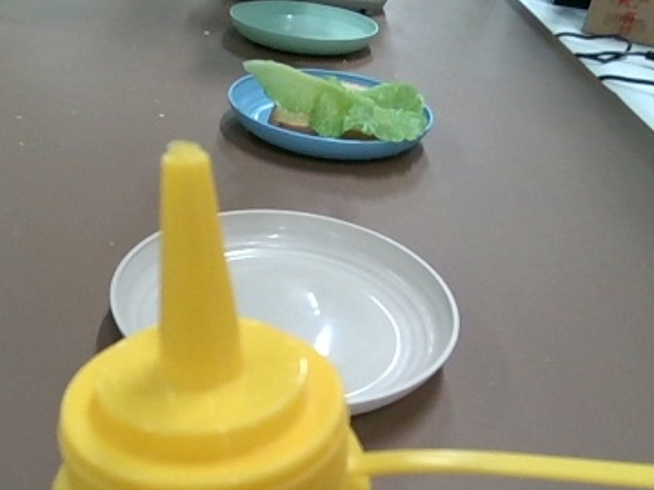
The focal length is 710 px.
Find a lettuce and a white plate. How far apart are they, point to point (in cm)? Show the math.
Lettuce: at (386, 111), depth ≈ 63.3 cm
White plate: at (329, 282), depth ≈ 45.6 cm
Difference across the image ≈ 18.2 cm
Depth difference = 63.3 - 45.6 = 17.7 cm
Straight-line distance = √(difference across the image² + depth difference²) = √(18.2² + 17.7²) = 25.4 cm
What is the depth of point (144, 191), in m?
0.549
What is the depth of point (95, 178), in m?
0.558
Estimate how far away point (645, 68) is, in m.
1.043
